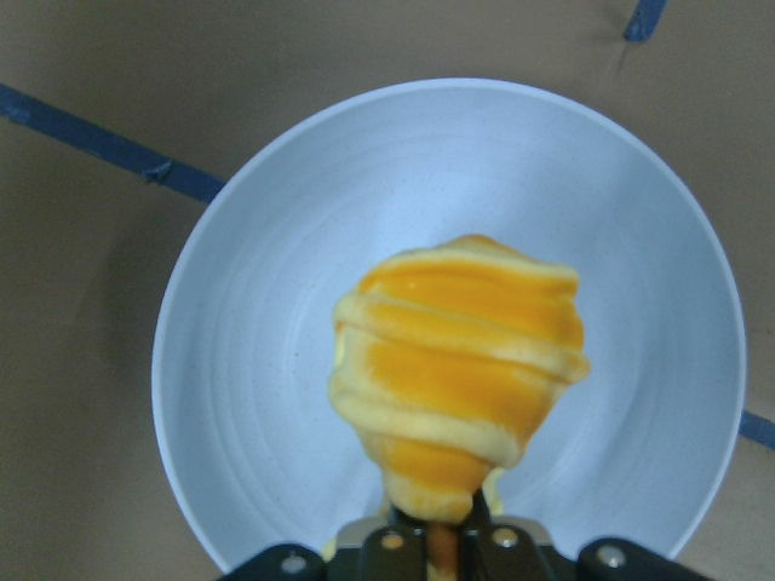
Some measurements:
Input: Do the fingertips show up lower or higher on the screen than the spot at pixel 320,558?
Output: Higher.
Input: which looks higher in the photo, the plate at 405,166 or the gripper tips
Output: The plate at 405,166.
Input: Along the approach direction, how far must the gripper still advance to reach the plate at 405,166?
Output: Roughly 0.050 m.
